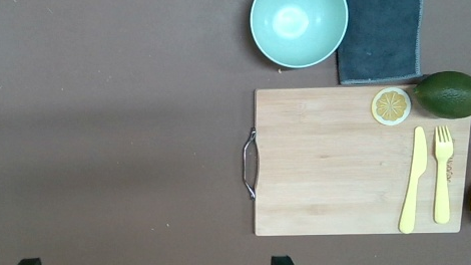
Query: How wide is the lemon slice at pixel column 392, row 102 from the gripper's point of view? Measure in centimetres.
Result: Roughly 5.7 cm.
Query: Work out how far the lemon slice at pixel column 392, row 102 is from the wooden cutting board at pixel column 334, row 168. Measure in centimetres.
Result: 13.1 cm
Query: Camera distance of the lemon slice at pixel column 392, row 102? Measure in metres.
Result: Depth: 0.584 m.
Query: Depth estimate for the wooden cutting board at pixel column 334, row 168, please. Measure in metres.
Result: Looks like 0.606 m.
